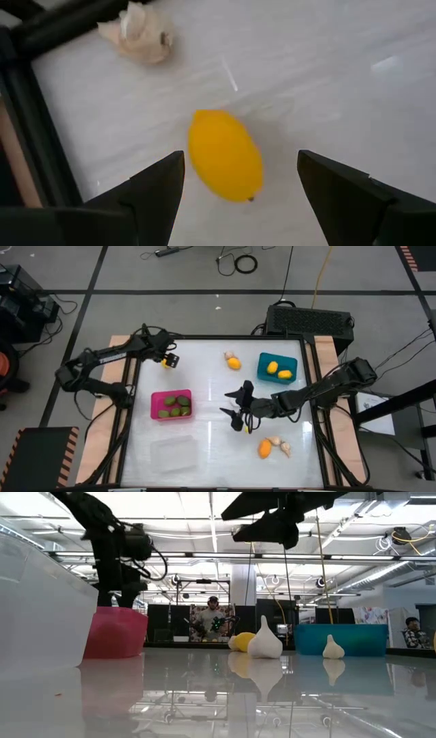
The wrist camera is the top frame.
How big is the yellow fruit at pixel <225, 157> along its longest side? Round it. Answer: Approx. 7 centimetres
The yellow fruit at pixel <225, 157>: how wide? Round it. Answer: Approx. 4 centimetres
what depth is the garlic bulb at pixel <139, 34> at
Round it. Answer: Approx. 15 centimetres
